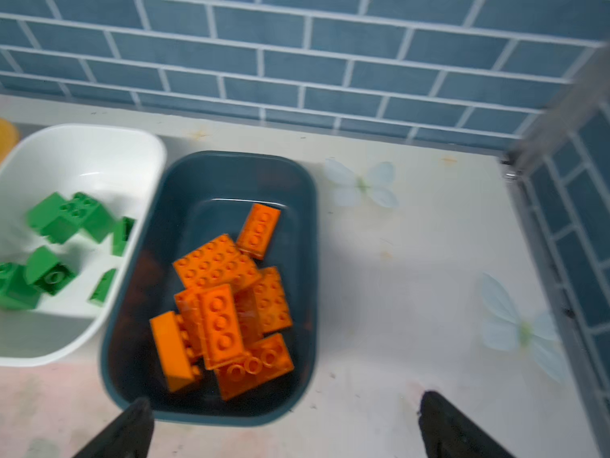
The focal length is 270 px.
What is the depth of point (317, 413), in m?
0.251
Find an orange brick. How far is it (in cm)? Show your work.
Position in the image: (254, 238)
Edges: (244, 225), (271, 235)
Span in pixels = √((271 - 244)² + (235 - 225)²) = 29 px
True span ≈ 3.6 cm
Depth = focal length × true span / span in pixels = 270 × 3.6 / 29 = 33.5 cm
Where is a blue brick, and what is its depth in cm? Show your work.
Position in the image: (337, 36)
Edges: (312, 33), (400, 43)
Span in pixels = √((400 - 312)² + (43 - 33)²) = 89 px
True span ≈ 11.2 cm
Depth = focal length × true span / span in pixels = 270 × 11.2 / 89 = 34.0 cm
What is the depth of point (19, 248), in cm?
29.8
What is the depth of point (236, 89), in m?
0.426
